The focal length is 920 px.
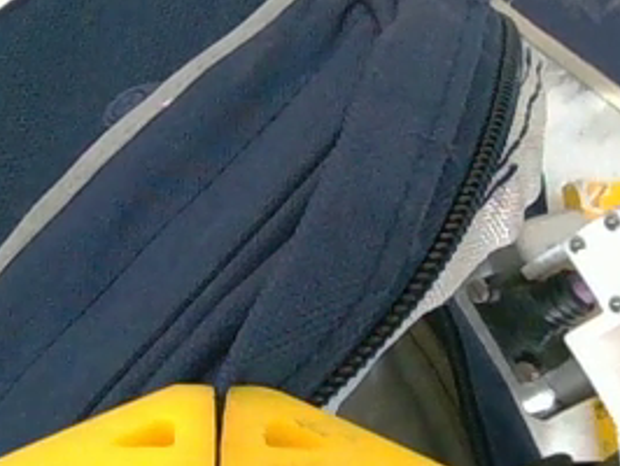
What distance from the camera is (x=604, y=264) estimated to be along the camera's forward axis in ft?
0.660

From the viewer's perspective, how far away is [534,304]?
21.0 centimetres

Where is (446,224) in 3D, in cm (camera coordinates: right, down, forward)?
(1.9, -0.1, 13.4)

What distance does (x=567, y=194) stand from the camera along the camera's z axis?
0.404 m

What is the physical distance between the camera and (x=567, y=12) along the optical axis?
0.430 metres

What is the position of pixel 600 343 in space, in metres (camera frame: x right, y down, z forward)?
(0.060, 0.022, 0.199)

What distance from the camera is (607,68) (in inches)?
16.64

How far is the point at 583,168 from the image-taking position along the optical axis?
415mm

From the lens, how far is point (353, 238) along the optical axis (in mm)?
127

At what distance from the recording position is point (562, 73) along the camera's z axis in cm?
43.0

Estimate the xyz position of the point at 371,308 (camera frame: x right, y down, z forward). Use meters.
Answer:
(0.008, 0.010, 0.126)

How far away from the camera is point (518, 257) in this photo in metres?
0.210
